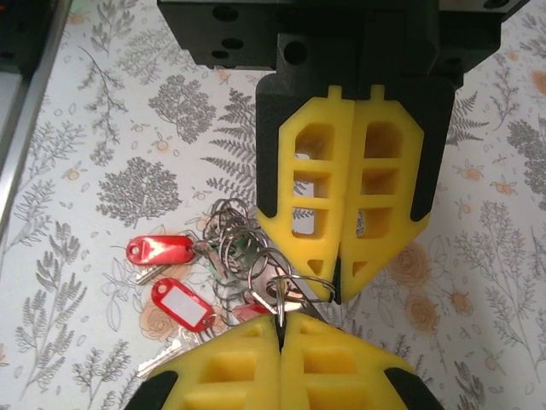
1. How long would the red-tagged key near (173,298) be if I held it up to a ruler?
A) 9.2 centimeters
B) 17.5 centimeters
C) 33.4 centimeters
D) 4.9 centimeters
D) 4.9 centimeters
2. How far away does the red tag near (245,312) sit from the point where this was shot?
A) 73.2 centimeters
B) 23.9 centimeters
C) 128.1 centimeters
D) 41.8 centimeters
B) 23.9 centimeters
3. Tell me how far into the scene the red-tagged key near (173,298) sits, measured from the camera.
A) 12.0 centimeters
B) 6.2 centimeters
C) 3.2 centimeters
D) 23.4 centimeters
D) 23.4 centimeters
